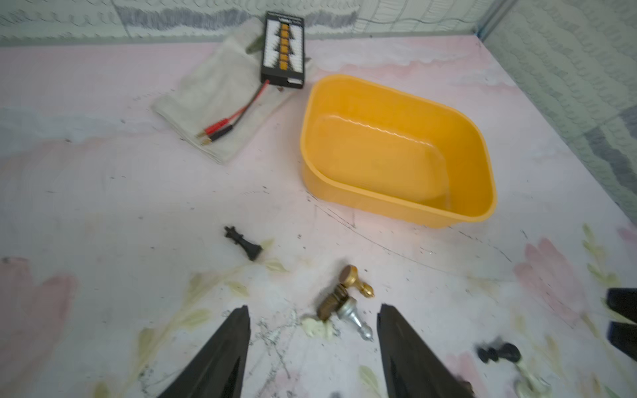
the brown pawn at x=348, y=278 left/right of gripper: right
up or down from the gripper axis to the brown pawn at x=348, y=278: down
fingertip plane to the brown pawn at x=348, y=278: 0.11 m
